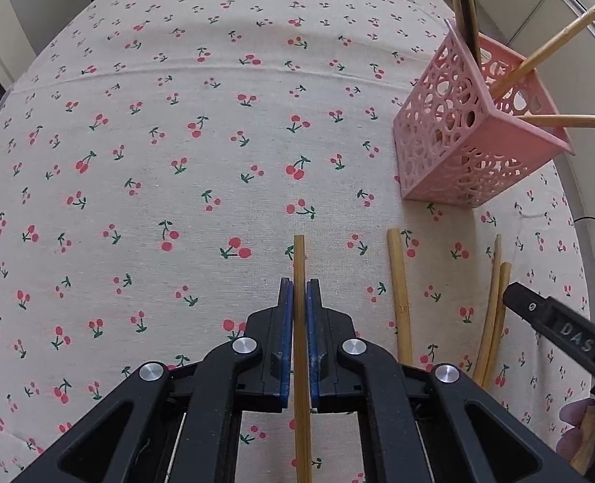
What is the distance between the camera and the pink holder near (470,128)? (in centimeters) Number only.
11.5
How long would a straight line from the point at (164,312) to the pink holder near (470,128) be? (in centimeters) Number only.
18.4
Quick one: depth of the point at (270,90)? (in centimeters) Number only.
20.1
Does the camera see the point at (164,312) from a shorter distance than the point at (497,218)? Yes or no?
Yes.
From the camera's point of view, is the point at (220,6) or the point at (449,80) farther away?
point at (220,6)
